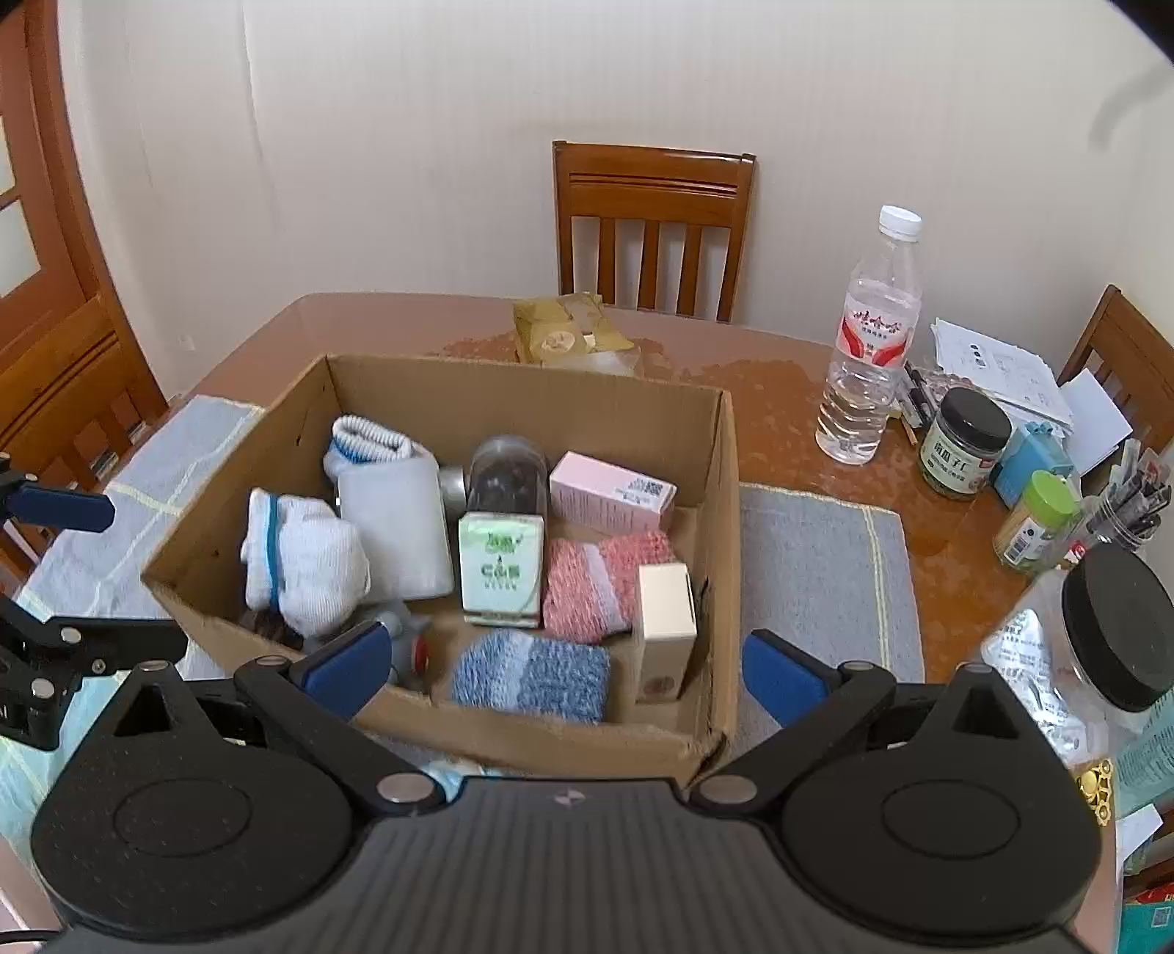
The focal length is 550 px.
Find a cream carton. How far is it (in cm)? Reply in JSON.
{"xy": [665, 628], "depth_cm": 23.2}
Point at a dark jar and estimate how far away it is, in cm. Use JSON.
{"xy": [511, 478], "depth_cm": 34.6}
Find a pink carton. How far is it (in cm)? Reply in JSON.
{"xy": [613, 492], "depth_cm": 34.3}
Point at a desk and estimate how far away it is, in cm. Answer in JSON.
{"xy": [771, 382], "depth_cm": 50.7}
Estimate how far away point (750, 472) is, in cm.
41.6
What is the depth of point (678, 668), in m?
0.255
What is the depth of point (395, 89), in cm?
85.2
